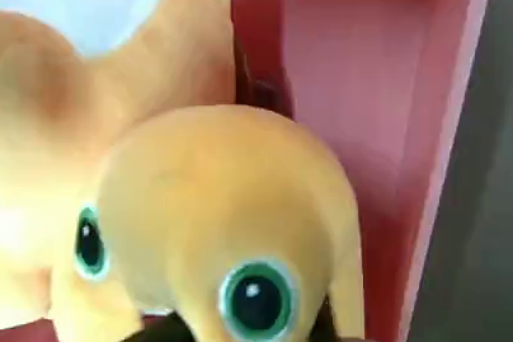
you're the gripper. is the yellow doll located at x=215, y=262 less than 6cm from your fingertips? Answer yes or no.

Yes

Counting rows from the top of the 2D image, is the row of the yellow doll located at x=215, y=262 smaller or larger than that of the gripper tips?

Smaller

